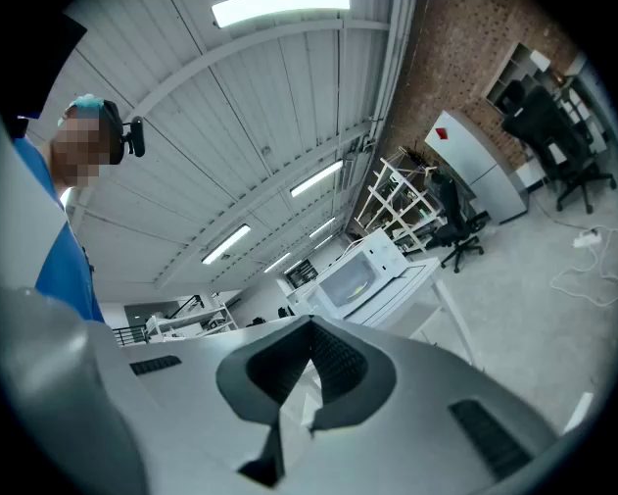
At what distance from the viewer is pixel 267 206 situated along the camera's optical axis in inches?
119.77

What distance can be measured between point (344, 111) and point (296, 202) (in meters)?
2.241

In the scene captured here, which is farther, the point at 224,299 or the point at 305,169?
the point at 224,299

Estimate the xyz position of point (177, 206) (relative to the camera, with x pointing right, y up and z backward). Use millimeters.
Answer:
(-1853, 577, -1640)

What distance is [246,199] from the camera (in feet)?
7.782

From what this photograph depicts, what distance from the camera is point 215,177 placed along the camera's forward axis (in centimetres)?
174.2

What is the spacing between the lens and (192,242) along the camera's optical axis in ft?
7.726

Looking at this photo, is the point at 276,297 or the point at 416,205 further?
the point at 276,297

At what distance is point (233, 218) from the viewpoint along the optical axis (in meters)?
2.387

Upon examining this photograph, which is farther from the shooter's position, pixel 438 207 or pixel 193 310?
pixel 193 310

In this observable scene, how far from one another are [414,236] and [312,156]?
266.8cm

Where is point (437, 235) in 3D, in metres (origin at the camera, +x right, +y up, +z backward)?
(1.535, 0.137, -1.443)

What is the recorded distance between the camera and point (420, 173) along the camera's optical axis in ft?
7.234

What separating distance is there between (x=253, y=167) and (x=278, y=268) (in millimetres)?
3221

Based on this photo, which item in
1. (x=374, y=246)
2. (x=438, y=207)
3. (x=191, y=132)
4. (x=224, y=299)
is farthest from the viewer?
(x=224, y=299)

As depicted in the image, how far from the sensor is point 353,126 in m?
2.399

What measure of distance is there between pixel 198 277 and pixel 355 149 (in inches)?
196.05

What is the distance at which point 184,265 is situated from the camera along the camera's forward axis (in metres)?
2.404

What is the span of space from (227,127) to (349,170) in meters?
2.770

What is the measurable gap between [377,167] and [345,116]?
1.595 metres

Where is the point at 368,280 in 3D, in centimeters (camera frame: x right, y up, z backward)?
(32.3, -18.1, -75.9)

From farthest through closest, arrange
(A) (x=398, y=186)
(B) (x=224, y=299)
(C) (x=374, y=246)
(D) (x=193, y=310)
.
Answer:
(B) (x=224, y=299) > (D) (x=193, y=310) > (A) (x=398, y=186) > (C) (x=374, y=246)

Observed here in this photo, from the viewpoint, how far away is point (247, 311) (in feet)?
14.027
